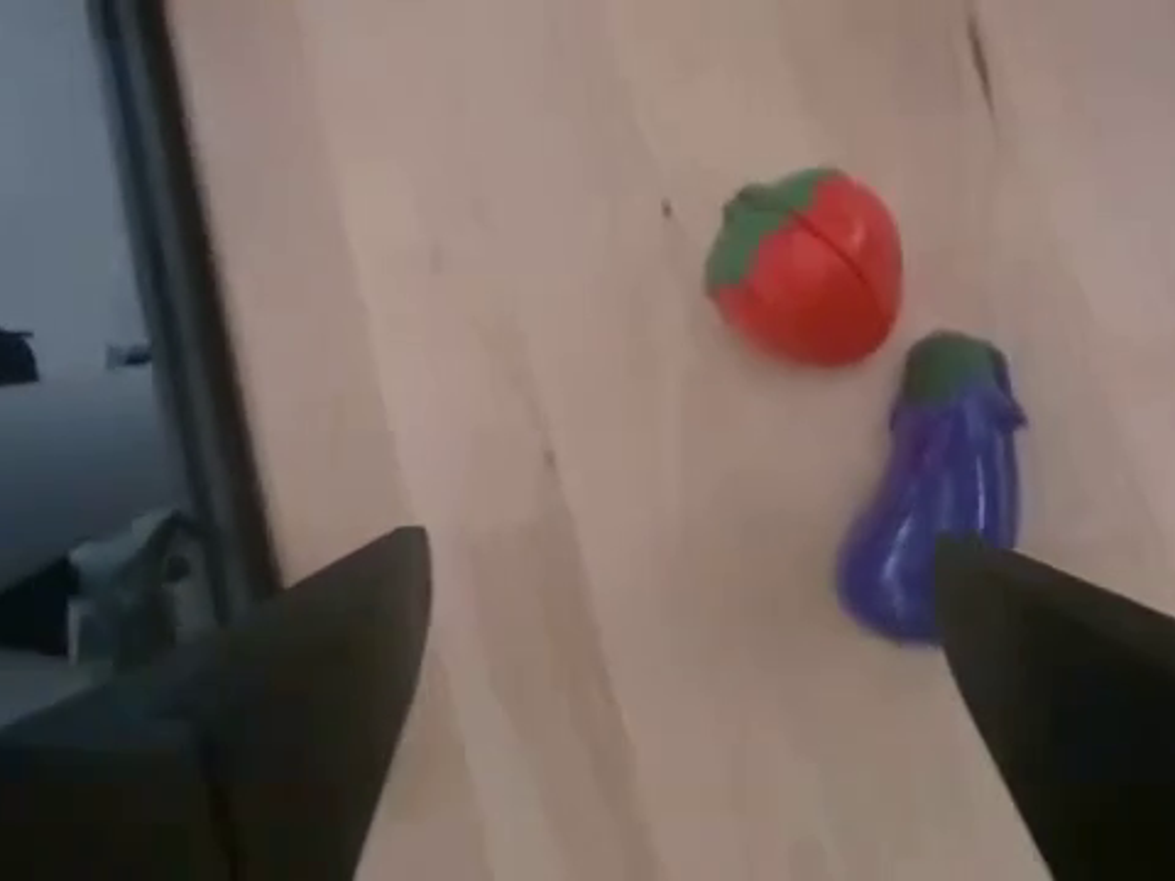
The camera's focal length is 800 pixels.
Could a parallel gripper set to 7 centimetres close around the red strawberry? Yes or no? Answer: yes
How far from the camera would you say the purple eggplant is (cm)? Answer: 16.8 centimetres
